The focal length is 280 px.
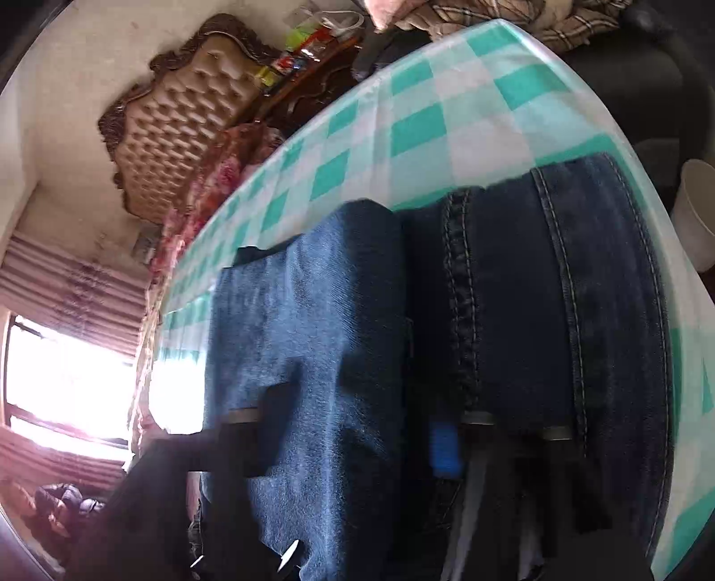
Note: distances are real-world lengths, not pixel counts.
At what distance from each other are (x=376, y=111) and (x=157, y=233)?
9.824 ft

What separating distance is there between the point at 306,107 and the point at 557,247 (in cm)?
113.5

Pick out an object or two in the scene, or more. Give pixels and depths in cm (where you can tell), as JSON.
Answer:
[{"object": "checked cloth", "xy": [402, 125], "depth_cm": 24.4}, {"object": "tufted brown headboard", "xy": [187, 111], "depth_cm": 113.5}, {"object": "pants", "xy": [513, 291], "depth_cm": 9.9}, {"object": "white paper cup", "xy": [697, 209]}]

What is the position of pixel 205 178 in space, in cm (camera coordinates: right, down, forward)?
(-82.0, -62.6, 118.9)

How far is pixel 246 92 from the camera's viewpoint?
1.09 m

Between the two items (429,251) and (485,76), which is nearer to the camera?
(429,251)

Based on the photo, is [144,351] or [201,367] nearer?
[201,367]

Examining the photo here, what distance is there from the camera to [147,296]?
4.922ft

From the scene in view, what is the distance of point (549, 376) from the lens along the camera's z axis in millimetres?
84

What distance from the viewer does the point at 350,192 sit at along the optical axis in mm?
266

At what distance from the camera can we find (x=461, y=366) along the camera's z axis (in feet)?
0.35

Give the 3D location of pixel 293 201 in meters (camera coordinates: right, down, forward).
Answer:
(-0.091, -0.129, 0.349)

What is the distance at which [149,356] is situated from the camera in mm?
1095

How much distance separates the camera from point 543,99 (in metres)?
0.14

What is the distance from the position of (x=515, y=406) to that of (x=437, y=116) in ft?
0.82

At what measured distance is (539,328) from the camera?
90 mm

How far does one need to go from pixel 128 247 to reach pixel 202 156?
160.6 centimetres

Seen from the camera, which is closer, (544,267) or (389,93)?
(544,267)
